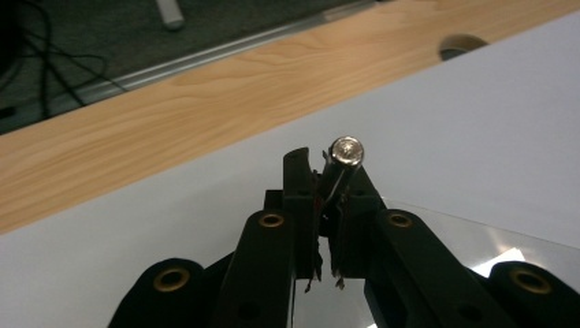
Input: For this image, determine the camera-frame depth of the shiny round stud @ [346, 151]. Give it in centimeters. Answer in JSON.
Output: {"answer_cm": 7.1}
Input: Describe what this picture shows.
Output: Black gripper jaws hold a silvery, round-ended metal piece over a white surface beside a strip of pale wood, with dark cables on the floor at the upper left.
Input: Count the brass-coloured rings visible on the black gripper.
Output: There are four brass-coloured rings on the gripper.
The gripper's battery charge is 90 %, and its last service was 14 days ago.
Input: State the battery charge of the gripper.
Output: 90 %
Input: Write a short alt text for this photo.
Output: A black gripper holds a shiny metal cylinder above a white surface with a wooden edge.
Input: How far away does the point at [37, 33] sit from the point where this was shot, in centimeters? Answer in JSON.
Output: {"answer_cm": 115.7}
